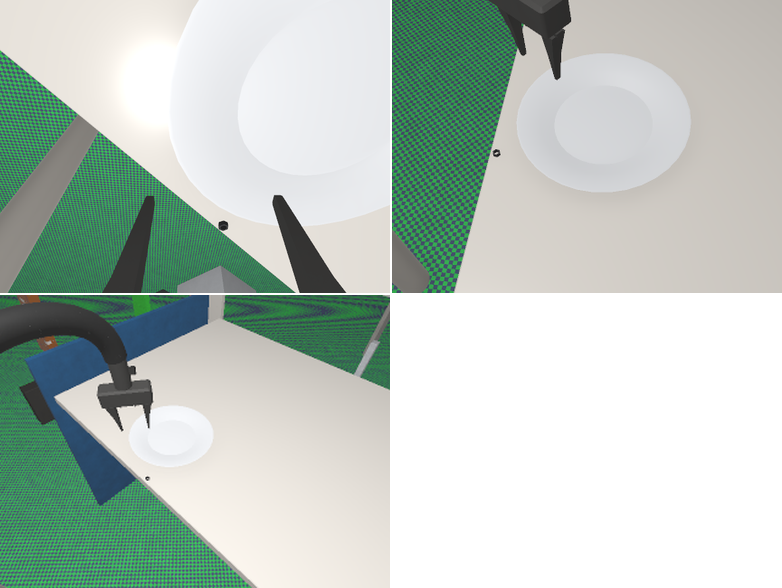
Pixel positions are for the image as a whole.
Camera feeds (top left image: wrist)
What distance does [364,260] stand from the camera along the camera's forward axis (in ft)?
1.036

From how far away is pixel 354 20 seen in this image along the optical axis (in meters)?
0.152

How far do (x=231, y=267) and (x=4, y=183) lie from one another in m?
1.630

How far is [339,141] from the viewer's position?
0.203 meters

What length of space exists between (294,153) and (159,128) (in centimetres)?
11.6

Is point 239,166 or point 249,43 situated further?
point 239,166

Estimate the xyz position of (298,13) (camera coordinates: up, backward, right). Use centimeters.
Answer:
(8.1, -14.7, 6.3)

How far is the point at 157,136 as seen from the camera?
19.8cm

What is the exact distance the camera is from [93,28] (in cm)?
15.1

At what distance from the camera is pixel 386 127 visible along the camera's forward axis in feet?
0.648

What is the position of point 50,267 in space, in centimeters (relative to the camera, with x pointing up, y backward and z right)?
(-90.2, -181.9, -108.0)

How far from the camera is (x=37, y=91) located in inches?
41.69

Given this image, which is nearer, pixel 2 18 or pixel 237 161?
pixel 2 18

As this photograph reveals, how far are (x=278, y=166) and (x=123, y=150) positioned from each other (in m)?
0.135

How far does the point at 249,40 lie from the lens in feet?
0.498

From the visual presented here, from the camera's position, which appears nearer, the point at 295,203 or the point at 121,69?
the point at 121,69

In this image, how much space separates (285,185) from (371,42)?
0.414 ft
